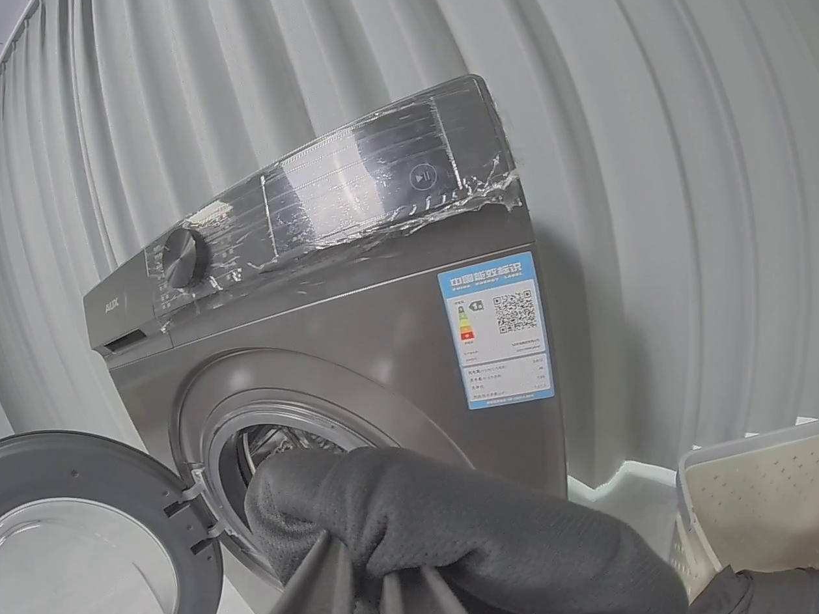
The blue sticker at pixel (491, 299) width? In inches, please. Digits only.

2.6

